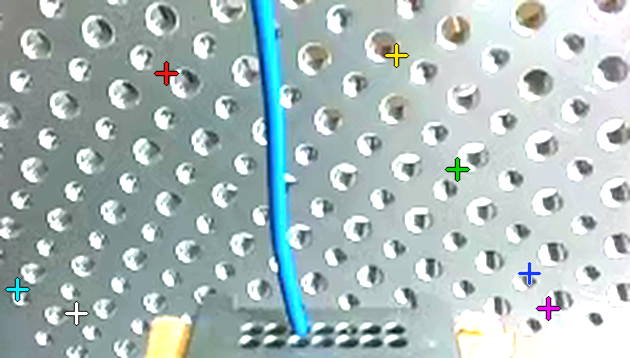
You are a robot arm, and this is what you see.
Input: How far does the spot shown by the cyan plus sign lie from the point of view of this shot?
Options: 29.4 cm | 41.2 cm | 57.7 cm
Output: 29.4 cm
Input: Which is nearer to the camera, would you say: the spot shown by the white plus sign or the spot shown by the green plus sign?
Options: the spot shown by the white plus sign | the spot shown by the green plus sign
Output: the spot shown by the green plus sign
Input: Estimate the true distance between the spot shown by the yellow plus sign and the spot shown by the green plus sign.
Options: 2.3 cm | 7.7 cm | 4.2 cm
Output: 4.2 cm
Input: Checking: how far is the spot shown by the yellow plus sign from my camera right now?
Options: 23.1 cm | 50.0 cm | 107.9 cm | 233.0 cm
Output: 23.1 cm
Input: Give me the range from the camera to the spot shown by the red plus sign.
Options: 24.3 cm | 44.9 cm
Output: 24.3 cm
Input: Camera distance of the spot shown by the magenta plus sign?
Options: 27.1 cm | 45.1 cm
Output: 27.1 cm
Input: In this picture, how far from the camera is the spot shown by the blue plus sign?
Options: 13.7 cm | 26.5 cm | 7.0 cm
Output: 26.5 cm
